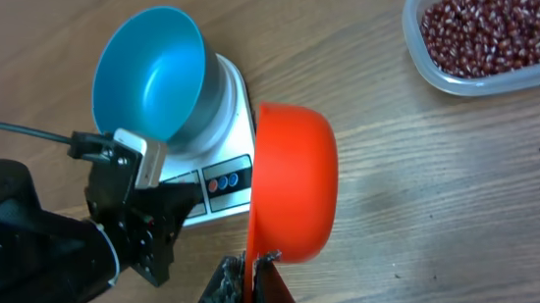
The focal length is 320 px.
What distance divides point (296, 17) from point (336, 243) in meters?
0.273

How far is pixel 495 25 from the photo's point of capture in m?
0.266

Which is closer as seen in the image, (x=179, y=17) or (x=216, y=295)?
(x=216, y=295)

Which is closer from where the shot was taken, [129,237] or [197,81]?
[129,237]

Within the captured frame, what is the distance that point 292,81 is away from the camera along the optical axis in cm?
38.5

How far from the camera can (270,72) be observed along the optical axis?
39.9 cm

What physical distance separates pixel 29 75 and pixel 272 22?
0.544 metres

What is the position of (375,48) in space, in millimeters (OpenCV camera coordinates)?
(114, -111, 352)

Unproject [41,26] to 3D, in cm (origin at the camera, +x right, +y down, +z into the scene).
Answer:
(-45.7, -25.0, 61.5)

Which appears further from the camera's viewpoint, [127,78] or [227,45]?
[227,45]

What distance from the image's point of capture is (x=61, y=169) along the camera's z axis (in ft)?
1.757

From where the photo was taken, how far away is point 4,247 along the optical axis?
0.171m

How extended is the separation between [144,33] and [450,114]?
347mm

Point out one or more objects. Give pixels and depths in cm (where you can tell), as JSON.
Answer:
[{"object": "orange scoop", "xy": [292, 179], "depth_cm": 10.0}, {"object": "blue bowl", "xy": [150, 75], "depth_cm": 41.4}, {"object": "white scale", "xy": [235, 100], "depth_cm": 37.7}, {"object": "clear plastic tub", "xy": [416, 55]}]

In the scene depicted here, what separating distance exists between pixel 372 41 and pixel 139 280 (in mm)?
422

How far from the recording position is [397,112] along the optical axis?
331 millimetres

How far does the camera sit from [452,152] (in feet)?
0.999

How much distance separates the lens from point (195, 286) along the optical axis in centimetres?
38.8
